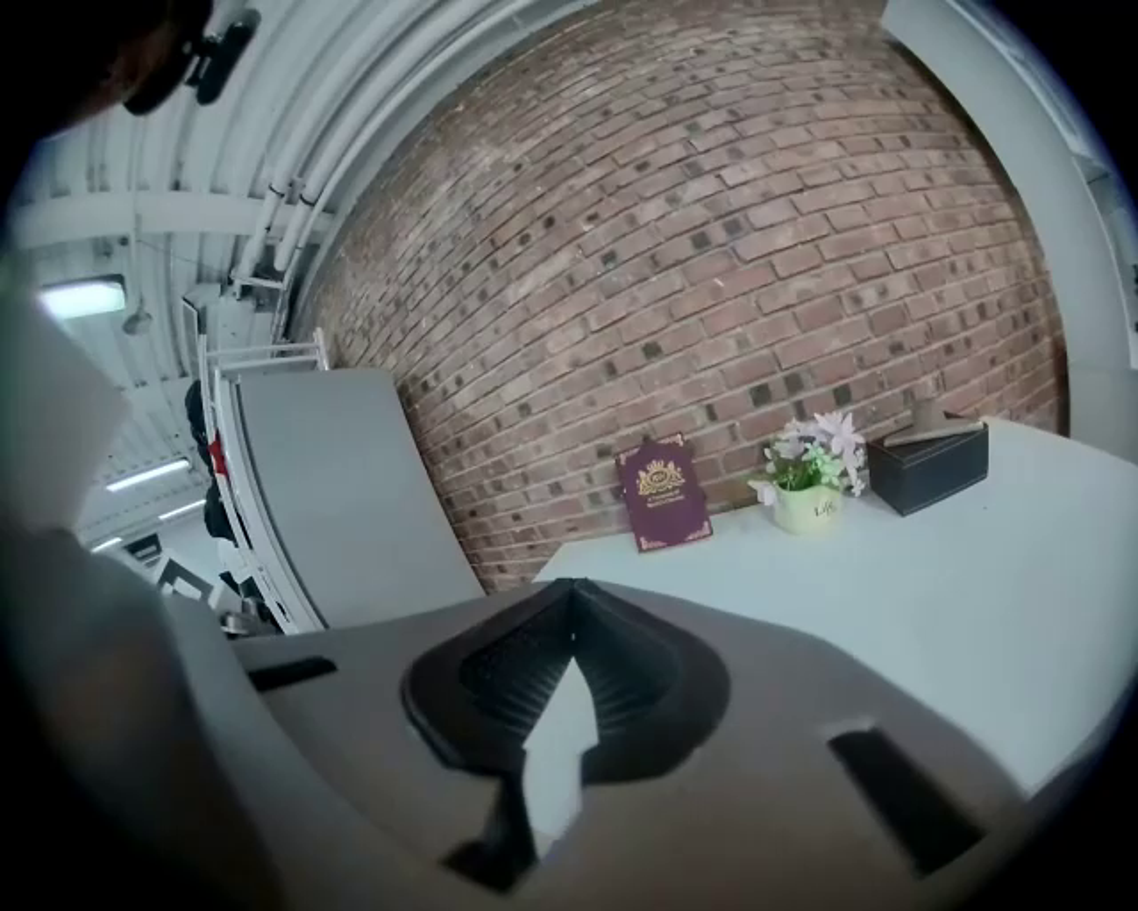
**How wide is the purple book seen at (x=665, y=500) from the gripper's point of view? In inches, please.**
approx. 5.9 in

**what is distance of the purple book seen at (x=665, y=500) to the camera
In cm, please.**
approx. 52.1 cm

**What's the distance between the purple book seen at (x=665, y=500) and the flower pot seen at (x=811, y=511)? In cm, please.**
approx. 26.7 cm

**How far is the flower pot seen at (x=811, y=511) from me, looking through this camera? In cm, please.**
approx. 34.6 cm

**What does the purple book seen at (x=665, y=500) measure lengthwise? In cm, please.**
approx. 21.6 cm

